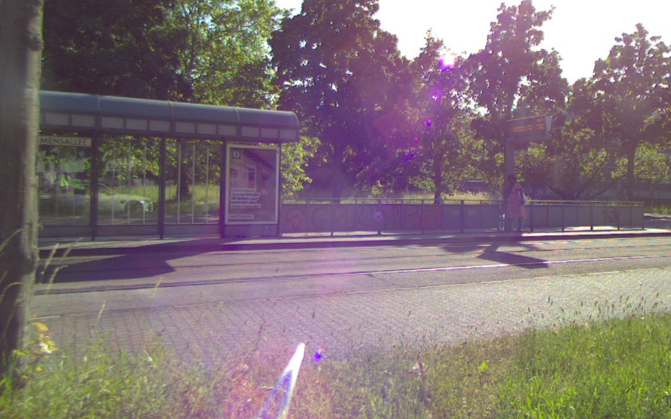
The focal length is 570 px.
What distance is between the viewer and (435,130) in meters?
34.3

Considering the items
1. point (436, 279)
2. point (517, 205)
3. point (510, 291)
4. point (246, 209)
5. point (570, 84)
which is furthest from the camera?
point (570, 84)

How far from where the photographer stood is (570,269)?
9599mm

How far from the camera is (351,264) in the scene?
32.6 ft

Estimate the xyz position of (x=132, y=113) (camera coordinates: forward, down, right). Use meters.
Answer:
(11.81, -1.87, -4.03)

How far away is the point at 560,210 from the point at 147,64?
1666 centimetres

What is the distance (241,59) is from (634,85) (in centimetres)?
2636

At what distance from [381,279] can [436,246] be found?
15.3 feet

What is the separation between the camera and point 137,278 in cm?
840

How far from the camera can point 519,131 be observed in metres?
17.0

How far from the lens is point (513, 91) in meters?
33.3

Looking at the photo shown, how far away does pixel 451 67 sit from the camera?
3342cm

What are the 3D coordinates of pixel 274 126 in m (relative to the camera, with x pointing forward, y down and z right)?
(13.07, -1.82, -1.37)

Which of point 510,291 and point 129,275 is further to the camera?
point 129,275

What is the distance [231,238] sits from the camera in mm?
12465

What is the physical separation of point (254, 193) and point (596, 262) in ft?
26.4

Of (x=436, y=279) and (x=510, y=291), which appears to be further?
(x=436, y=279)

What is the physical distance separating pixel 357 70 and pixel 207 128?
15.5 meters

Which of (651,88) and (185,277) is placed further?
(651,88)

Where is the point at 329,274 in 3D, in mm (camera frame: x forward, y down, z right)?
(8928, 964, -76)

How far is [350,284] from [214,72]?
75.0ft

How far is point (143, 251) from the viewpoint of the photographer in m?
11.3

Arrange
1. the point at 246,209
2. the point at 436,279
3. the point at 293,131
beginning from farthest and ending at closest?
the point at 246,209 → the point at 293,131 → the point at 436,279
